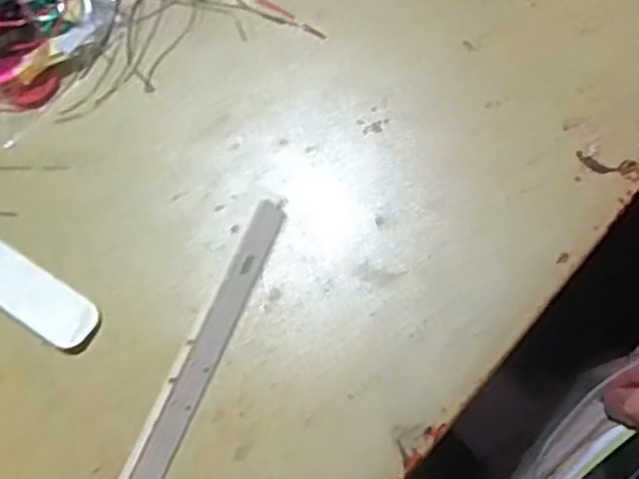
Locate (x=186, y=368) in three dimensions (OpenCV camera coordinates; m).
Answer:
(-0.065, 0.064, 0.378)

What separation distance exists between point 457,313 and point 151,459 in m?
0.165

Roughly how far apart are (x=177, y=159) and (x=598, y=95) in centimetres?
23.5

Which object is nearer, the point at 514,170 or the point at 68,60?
the point at 514,170

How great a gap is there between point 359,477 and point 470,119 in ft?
0.642

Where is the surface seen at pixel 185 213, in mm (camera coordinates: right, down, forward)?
(-72, -14, 410)

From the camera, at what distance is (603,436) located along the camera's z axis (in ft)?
1.365

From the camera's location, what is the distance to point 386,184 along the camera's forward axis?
1.301ft

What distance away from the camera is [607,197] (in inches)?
14.93

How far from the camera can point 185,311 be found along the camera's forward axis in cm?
39.2

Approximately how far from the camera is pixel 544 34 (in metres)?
0.412

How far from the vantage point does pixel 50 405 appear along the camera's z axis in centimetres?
39.1

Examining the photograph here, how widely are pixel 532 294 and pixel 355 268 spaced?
3.60 inches

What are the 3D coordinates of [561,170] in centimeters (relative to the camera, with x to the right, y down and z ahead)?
(12.9, -3.7, 38.7)

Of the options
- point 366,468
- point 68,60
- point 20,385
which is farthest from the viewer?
point 68,60

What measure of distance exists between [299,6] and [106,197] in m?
0.155

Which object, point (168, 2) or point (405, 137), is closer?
point (405, 137)

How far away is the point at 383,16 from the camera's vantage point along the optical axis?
1.402 ft

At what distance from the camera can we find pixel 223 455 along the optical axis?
369mm

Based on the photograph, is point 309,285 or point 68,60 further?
point 68,60

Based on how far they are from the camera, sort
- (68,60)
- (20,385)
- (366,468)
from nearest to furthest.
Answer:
(366,468), (20,385), (68,60)

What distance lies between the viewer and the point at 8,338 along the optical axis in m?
0.399

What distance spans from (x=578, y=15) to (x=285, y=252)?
0.700 feet
